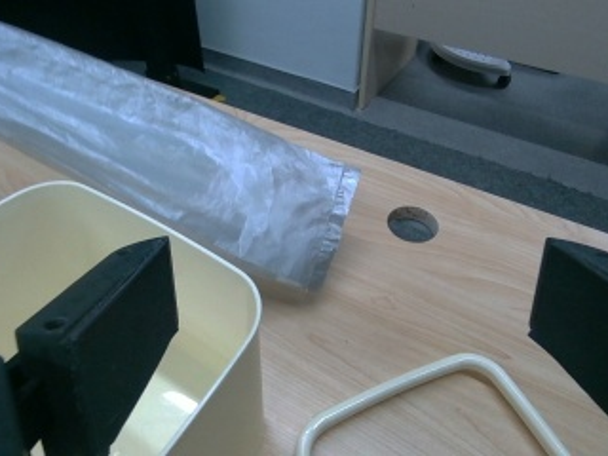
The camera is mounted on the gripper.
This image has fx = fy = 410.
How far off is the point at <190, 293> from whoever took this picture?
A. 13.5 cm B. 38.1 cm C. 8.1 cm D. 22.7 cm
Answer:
D
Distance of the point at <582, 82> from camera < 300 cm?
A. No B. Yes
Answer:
B
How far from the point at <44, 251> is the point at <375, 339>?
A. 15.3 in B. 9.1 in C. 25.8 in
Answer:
B
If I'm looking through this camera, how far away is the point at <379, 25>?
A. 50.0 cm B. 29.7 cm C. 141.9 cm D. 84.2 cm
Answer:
C
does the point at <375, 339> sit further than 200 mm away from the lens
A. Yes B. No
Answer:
A
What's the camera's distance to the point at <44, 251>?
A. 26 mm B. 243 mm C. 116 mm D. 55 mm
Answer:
B
